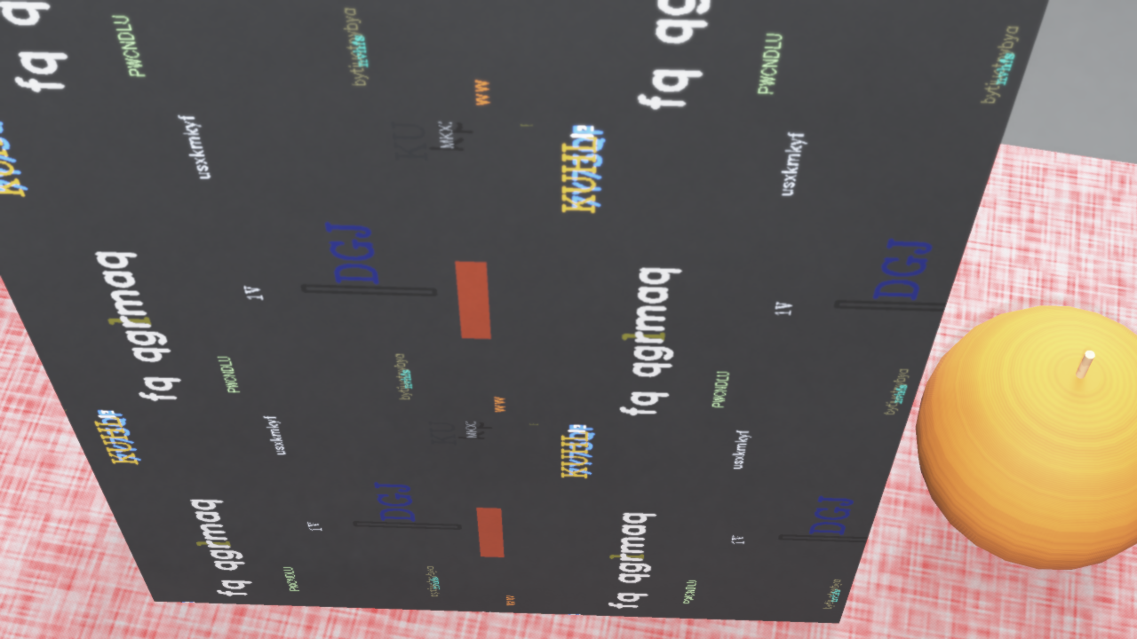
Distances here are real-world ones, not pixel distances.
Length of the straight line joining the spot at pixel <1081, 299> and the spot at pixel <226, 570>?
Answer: 27.9 cm.
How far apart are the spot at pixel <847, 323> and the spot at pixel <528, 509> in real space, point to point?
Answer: 11.5 cm.
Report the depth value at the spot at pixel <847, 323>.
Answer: 37.3 cm.
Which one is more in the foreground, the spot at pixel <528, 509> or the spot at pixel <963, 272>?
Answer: The spot at pixel <528, 509>.
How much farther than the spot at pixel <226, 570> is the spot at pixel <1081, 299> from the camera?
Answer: 7.8 cm.
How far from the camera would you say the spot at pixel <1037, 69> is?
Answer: 151.5 cm.
